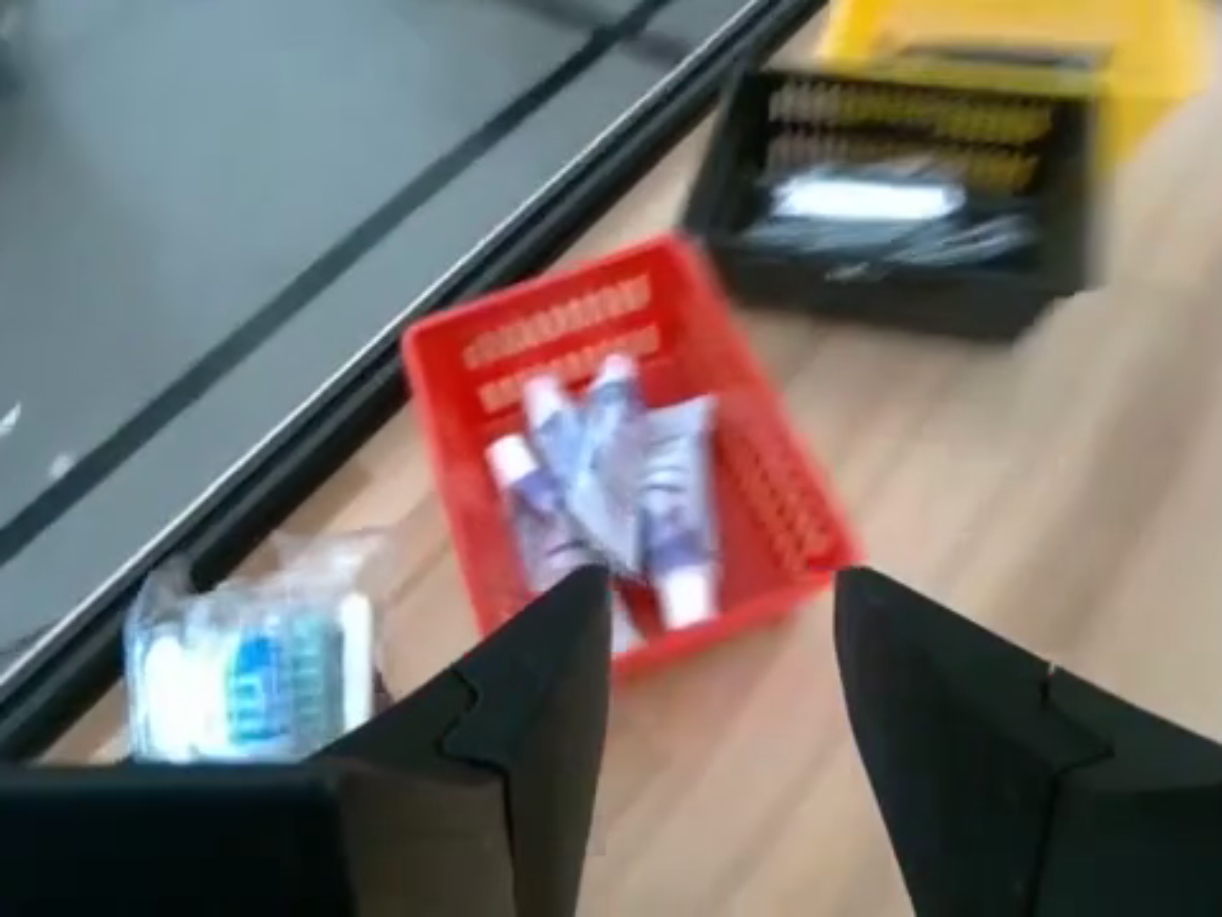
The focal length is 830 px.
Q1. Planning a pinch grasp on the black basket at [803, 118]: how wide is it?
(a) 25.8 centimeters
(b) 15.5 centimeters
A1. b

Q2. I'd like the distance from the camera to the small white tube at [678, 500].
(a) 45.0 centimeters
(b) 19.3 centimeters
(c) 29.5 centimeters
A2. c

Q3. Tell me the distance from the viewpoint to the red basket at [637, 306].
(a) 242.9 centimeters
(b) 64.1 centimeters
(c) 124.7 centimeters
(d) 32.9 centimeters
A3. d

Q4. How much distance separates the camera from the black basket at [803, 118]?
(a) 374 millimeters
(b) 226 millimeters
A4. a

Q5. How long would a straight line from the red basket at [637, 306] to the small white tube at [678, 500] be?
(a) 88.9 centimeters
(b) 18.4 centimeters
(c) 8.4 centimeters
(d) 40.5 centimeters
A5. c

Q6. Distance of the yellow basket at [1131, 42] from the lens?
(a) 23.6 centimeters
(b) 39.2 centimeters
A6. b

